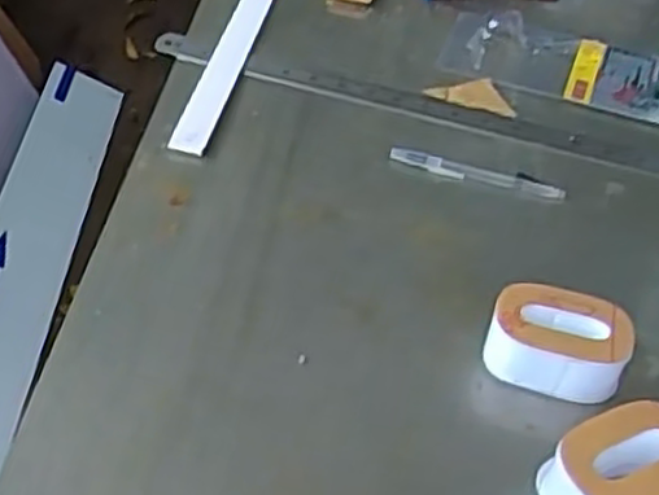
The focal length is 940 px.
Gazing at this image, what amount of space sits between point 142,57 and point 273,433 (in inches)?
61.71

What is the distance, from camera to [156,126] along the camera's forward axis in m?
0.76

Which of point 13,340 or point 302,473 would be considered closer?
point 302,473

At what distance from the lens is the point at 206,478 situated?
548 mm

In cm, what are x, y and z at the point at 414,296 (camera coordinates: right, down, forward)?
(5.9, 3.4, 65.8)

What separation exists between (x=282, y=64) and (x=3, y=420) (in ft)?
2.78

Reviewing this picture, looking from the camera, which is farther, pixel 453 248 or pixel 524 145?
pixel 524 145

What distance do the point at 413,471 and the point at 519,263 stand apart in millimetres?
196

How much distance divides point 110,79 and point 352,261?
1.34m

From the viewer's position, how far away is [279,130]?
2.505 feet

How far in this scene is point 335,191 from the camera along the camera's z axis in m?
0.72

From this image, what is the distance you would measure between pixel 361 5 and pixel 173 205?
1.049ft

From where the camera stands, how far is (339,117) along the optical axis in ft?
2.58

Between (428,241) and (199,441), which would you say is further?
(428,241)

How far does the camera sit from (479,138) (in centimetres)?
77.5

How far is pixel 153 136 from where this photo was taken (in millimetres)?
755

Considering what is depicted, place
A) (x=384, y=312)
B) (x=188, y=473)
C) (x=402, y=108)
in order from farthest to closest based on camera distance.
(x=402, y=108) > (x=384, y=312) > (x=188, y=473)

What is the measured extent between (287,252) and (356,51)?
0.27 m

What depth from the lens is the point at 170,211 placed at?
27.12 inches

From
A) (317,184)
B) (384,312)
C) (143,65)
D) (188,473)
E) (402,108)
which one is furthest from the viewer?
(143,65)

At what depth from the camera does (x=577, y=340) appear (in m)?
0.59

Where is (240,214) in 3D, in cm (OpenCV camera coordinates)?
(-6.5, -2.4, 69.1)

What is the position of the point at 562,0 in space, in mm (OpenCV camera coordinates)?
(239, -254, 968)
